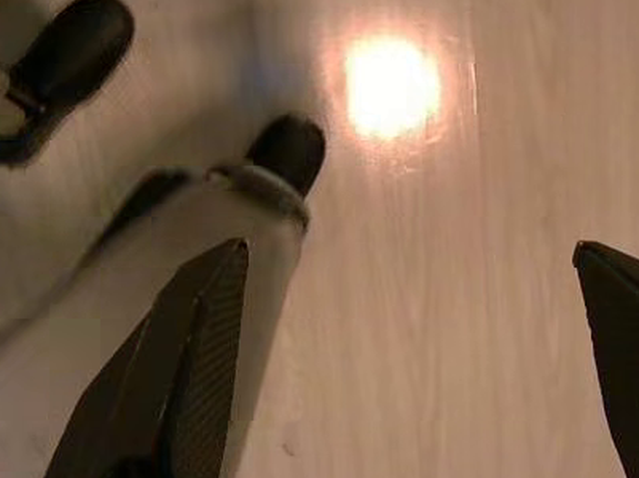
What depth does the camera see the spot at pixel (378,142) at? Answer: 24.6 inches
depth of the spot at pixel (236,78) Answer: 24.3 inches
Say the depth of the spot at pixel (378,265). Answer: 26.0 inches
